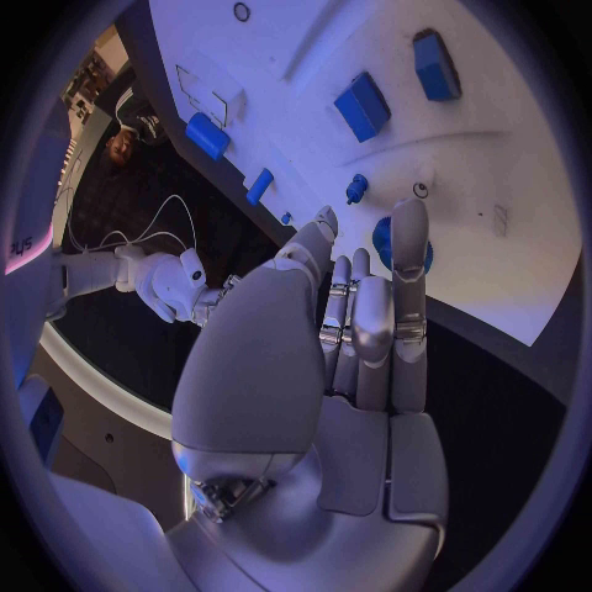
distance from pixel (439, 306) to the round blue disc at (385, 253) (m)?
0.125
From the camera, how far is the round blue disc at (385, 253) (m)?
0.143
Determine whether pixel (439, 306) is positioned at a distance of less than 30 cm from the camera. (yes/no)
yes
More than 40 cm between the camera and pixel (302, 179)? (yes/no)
no
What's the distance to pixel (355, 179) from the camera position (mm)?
123
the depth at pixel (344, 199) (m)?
0.159
